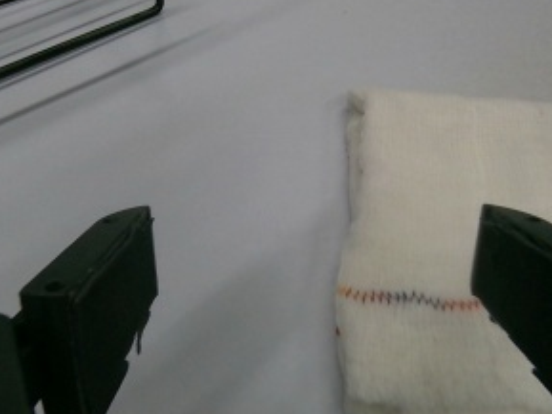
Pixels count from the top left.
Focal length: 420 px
distance camera to the cloth at pixel [421, 227]: 14.4 centimetres
true distance the cloth at pixel [421, 227] to pixel [505, 48]: 15.0 centimetres
pixel [337, 207] z-depth: 16.7 centimetres
pixel [247, 260]–pixel [337, 207] distance: 4.3 centimetres
